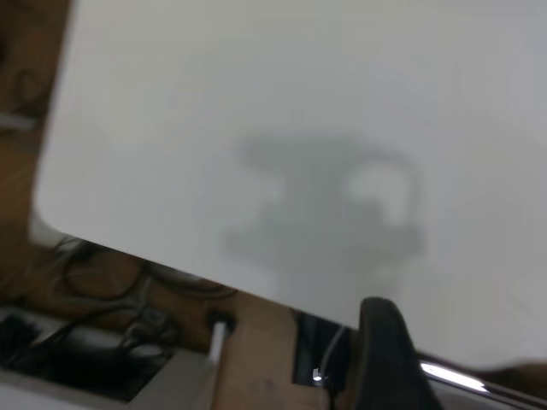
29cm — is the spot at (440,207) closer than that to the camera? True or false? False.
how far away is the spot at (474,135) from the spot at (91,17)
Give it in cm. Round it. Around 33cm.
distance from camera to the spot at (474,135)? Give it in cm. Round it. Around 41cm.
